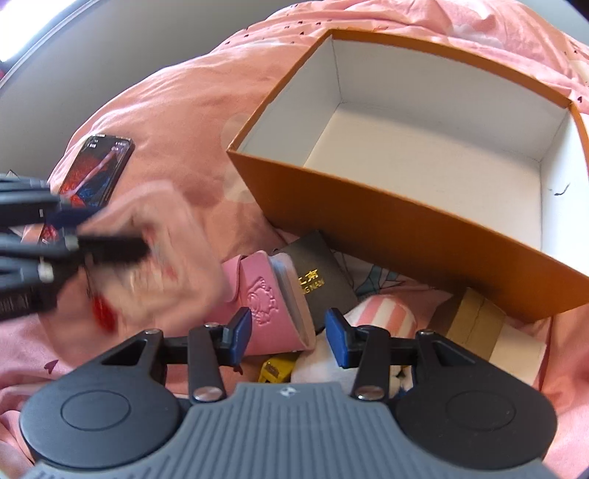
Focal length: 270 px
What is the distance between the camera and the pink embossed case @ <268, 297>?
About 174 mm.
What is the distance between the camera and the point at <394, 66>?
About 252 mm.
What is the distance between the camera and the point at <85, 245>?
About 104 mm.
What is the distance between the camera and the point at <343, 102>?
About 343 mm.
What is the distance between the camera and the point at <428, 70>?
About 230 mm.
What is the distance between the camera and the point at <250, 11>?
About 1129 mm.
Estimate the distance between the camera and the point at <279, 245>.
About 280 mm.
What's the 3D distance the pink embossed case @ <268, 297> to the point at <428, 70>?
About 289 mm.
